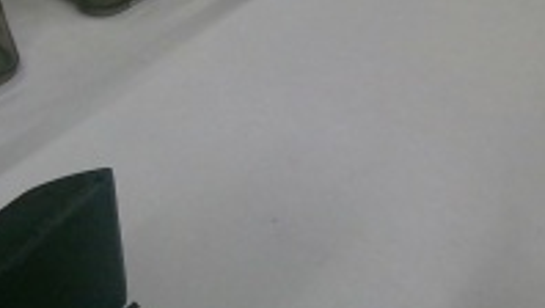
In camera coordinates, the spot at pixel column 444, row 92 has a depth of 8.1 inches.
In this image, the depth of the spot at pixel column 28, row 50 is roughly 8.4 inches.
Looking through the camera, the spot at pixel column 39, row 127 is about 7.5 inches away.
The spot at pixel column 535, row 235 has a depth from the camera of 6.6 inches.
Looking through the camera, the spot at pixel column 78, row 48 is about 8.5 inches away.
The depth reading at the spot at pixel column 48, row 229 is 3.0 inches.
